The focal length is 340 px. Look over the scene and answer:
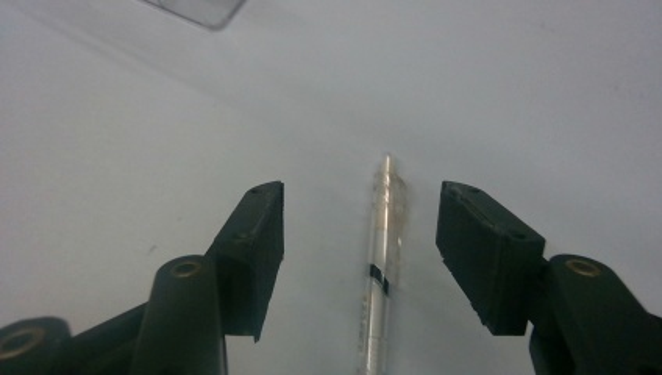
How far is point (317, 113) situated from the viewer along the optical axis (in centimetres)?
18.1

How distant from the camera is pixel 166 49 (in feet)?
0.660

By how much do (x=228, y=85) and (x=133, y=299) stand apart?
11.9 centimetres

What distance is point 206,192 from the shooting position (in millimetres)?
169

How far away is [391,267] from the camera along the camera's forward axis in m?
0.153

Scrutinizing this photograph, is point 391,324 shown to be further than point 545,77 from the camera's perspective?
No

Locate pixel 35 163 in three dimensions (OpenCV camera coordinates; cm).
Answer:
(-15.7, -1.3, 18.0)

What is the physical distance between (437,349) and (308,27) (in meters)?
0.183

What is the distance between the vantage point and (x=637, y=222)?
0.155 m

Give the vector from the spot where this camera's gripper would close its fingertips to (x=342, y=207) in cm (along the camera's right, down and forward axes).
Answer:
(-0.3, 0.1, 5.1)

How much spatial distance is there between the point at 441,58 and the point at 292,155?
0.327ft

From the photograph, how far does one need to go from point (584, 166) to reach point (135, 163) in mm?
227

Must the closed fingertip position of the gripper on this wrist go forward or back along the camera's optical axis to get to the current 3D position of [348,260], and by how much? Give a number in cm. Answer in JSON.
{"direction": "forward", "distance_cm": 4.3}

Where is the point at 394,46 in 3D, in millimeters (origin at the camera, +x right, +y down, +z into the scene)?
(37, -81, 193)

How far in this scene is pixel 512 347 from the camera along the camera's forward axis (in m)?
0.141

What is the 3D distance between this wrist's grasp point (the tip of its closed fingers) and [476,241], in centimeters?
4.2

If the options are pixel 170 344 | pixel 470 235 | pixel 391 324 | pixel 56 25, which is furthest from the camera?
pixel 56 25

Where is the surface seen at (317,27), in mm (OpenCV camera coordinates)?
(-7, -95, 201)

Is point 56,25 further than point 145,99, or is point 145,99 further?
point 56,25

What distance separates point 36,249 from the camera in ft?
0.537

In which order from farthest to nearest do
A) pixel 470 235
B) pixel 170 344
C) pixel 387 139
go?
pixel 387 139
pixel 470 235
pixel 170 344

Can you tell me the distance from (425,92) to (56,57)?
21.9 cm

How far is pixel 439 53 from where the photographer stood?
19.0 cm

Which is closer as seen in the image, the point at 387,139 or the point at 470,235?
the point at 470,235

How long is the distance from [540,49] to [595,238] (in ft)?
0.348

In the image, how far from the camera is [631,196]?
159mm

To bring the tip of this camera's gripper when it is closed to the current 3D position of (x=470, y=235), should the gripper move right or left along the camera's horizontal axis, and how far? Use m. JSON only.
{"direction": "right", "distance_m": 0.026}
